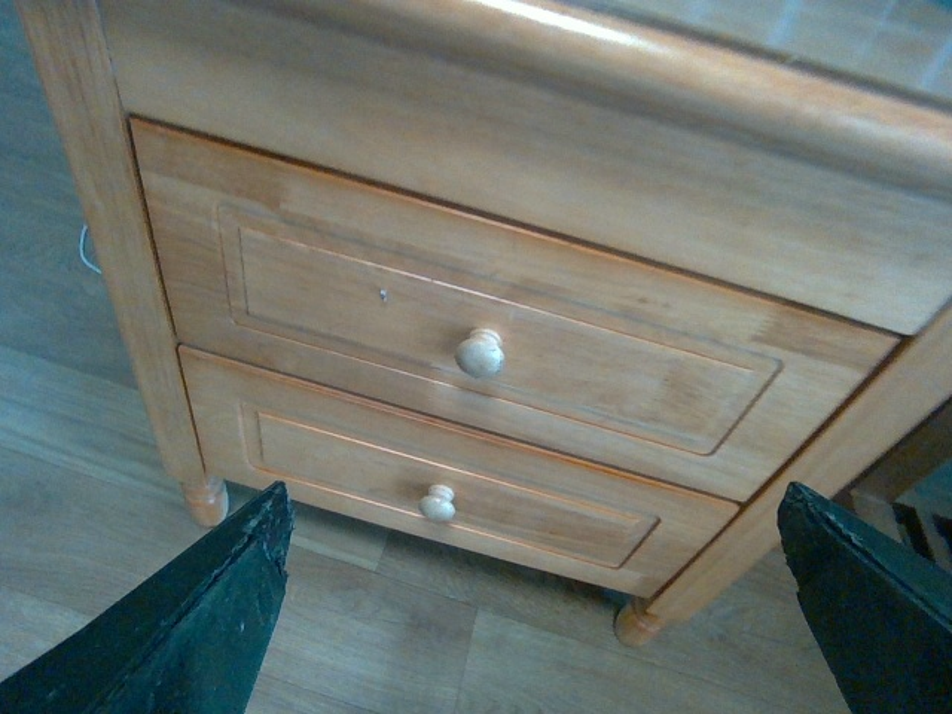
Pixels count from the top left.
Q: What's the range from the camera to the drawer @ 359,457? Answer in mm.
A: around 416 mm
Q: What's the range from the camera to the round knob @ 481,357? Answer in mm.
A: around 303 mm
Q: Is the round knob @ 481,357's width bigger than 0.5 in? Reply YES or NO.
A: YES
